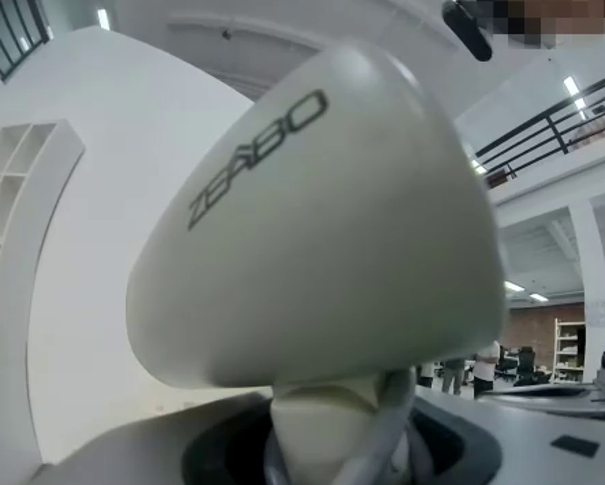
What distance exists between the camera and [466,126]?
9.583 feet

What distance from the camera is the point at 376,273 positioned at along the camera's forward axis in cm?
4.4

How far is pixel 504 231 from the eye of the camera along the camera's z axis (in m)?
1.74

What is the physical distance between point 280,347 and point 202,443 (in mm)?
43

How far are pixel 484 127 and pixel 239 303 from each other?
4599mm

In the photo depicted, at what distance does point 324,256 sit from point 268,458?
87 millimetres

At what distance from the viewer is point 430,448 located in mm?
44

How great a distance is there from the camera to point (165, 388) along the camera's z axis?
0.65 metres

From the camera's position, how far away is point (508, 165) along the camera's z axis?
1967 mm

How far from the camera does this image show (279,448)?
0.06 m

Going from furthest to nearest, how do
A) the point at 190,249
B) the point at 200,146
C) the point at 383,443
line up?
the point at 200,146, the point at 190,249, the point at 383,443

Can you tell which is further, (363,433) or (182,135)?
(182,135)

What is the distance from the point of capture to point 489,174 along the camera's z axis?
219.8 cm

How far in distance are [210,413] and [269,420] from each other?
0.97 inches

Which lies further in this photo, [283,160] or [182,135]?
[182,135]

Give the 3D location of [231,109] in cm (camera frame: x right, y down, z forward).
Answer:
(-45.0, -81.4, 120.6)

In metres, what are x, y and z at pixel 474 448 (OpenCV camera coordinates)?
(0.049, 0.060, 0.028)

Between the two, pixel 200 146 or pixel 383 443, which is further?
pixel 200 146

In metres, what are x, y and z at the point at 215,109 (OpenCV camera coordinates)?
(-0.543, -0.808, 1.181)

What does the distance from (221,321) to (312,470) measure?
0.07 meters

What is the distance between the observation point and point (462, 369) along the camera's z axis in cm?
234.0

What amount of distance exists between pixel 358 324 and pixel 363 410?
0.03 metres

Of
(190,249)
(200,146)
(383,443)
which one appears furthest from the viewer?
(200,146)
